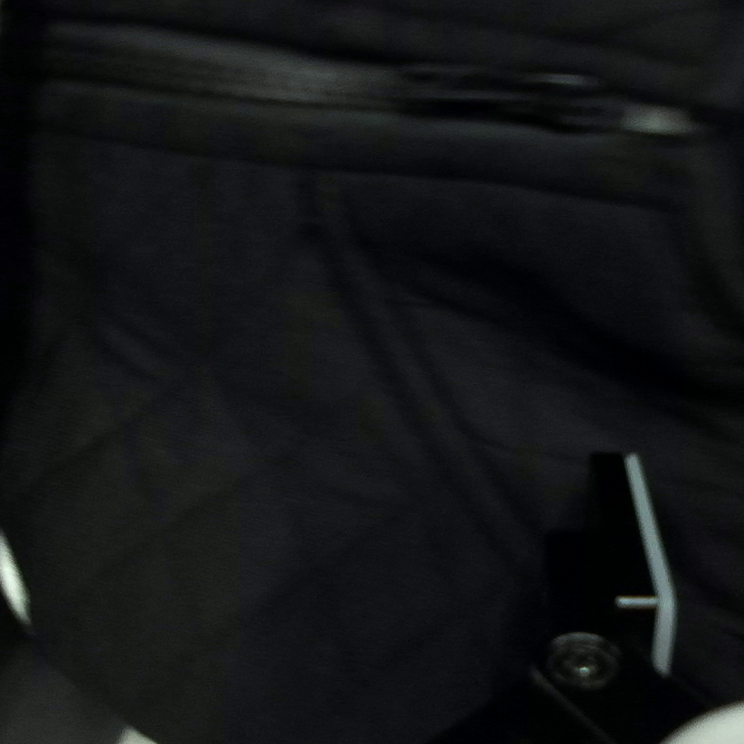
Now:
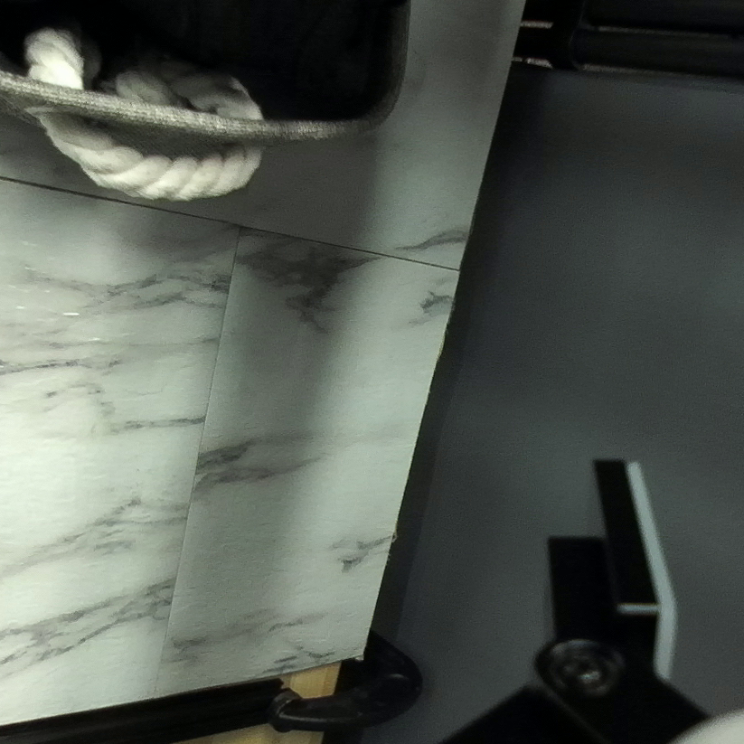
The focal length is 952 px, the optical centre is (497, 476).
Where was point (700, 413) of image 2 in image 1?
out of view
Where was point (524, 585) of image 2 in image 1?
out of view
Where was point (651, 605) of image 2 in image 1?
on the gripper
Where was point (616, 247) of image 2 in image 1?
out of view
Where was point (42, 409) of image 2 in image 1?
out of view
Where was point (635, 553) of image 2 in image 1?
on the gripper
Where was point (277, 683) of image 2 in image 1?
out of view
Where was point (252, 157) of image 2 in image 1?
out of view
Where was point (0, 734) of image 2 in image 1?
out of view
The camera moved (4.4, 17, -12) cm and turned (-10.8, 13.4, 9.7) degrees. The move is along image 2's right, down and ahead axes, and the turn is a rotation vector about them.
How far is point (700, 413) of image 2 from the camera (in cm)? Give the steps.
Same point in image 1: out of view, so can't triangulate
Depth: about 52.2 cm
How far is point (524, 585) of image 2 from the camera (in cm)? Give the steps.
Same point in image 1: out of view, so can't triangulate
Depth: about 61.2 cm
